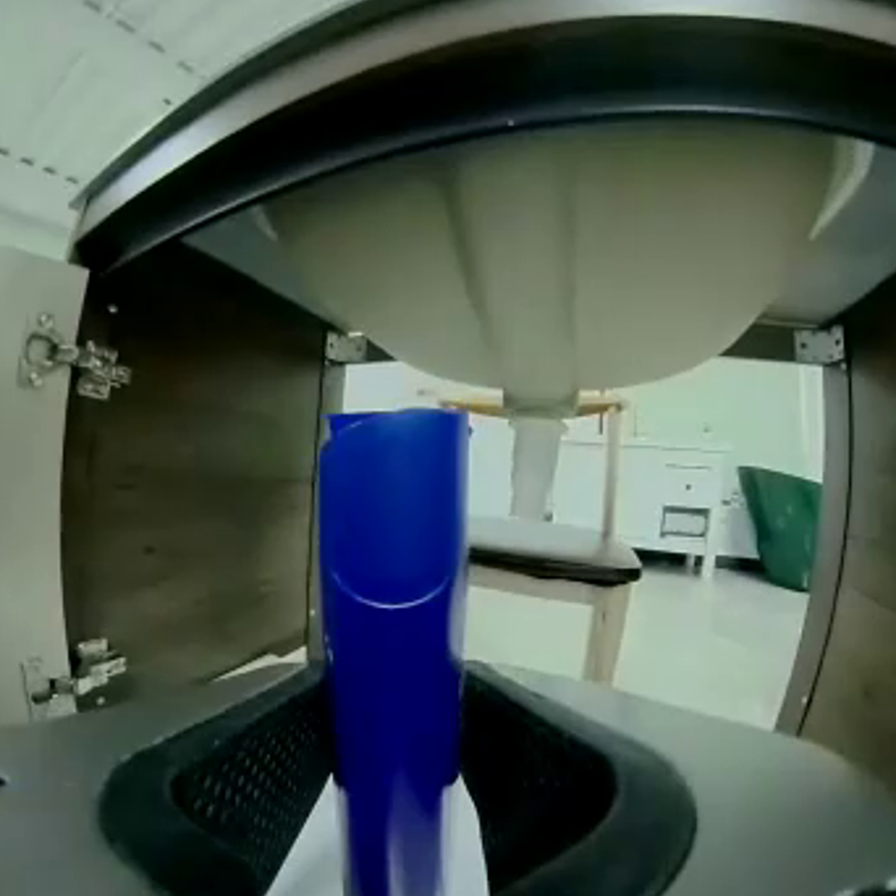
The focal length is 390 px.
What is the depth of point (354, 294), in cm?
28.3
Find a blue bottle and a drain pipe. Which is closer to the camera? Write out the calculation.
Blue bottle: at (394, 653), depth ≈ 8.4 cm
Drain pipe: at (541, 457), depth ≈ 32.0 cm
Depths: 8.4 < 32.0
Closer: blue bottle
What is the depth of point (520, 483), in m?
0.331
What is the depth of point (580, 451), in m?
2.186
